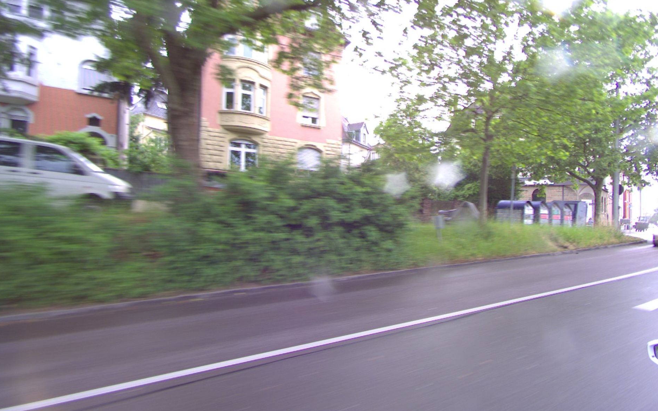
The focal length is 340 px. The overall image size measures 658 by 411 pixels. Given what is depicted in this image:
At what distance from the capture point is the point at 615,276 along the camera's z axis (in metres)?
8.40

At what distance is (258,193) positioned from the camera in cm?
674

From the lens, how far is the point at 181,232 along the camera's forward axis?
6263 millimetres

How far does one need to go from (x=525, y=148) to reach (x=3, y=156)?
61.4ft

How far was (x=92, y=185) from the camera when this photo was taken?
8684mm

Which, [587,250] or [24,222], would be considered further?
[587,250]

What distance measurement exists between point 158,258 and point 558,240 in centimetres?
1503

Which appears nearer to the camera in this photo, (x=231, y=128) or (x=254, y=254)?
(x=254, y=254)

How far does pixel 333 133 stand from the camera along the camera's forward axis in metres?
24.1

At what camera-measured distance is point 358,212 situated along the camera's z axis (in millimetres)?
8104

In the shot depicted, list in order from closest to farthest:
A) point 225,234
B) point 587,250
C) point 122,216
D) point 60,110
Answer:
point 225,234, point 122,216, point 587,250, point 60,110

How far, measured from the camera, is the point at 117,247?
6751 millimetres

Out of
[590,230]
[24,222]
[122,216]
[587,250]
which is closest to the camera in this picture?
[24,222]

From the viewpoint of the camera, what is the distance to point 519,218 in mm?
14877

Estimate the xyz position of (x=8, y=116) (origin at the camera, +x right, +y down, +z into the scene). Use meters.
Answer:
(-17.28, -4.61, 18.63)

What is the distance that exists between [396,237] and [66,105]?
67.3ft

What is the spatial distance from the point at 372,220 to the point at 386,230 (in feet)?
3.39

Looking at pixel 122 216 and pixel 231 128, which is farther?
pixel 231 128

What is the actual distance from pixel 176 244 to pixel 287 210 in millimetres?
2326

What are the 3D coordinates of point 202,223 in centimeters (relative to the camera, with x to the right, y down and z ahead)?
(-236, 32, 644)

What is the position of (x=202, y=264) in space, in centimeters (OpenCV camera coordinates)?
(-238, 106, 645)

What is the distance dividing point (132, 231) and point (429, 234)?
839 centimetres

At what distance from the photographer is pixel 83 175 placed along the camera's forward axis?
339 inches
